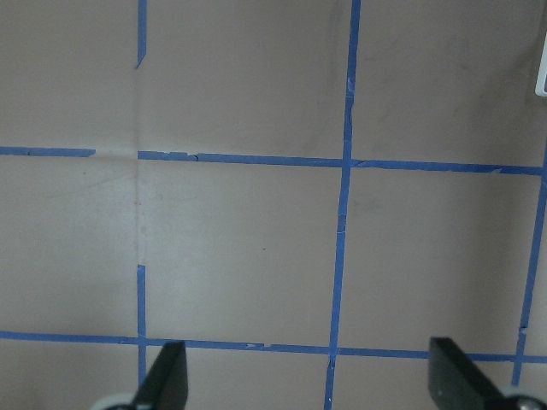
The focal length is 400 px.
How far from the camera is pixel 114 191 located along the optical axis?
1.583 feet

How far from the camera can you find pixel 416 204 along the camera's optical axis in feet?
1.570

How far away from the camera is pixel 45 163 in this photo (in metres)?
0.479

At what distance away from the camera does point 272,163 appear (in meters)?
0.474

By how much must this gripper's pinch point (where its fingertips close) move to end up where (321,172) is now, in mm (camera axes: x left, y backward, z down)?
(-44, -315, -97)

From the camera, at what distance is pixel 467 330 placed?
0.501m

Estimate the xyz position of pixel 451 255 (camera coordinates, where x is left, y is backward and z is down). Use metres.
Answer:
(-0.216, -0.487, 0.062)

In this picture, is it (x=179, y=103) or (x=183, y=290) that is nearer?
(x=179, y=103)

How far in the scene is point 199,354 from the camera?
512 millimetres

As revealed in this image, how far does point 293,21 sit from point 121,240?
331mm

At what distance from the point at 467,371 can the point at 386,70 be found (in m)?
0.402

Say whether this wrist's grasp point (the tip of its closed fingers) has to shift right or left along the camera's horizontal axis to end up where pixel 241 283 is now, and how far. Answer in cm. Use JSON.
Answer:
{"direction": "left", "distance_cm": 5.4}

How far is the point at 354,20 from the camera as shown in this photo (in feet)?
1.474

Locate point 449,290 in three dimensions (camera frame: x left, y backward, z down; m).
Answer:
(-0.217, -0.493, 0.107)

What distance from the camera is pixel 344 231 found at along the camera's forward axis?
48.5cm

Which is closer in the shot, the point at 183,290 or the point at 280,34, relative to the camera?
the point at 280,34

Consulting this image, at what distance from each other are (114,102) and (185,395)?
40.5 centimetres

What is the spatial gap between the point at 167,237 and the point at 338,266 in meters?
0.214

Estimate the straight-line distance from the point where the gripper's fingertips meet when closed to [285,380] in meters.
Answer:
0.394

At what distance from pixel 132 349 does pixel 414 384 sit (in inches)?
14.44

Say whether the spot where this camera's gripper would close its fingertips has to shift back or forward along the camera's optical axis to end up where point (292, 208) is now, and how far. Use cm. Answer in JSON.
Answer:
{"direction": "forward", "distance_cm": 32.2}

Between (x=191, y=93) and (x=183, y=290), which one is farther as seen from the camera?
(x=183, y=290)

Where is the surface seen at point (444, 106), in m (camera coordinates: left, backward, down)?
(-0.197, -0.461, -0.115)

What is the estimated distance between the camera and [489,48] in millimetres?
451

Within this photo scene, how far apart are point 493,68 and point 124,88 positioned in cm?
42.7
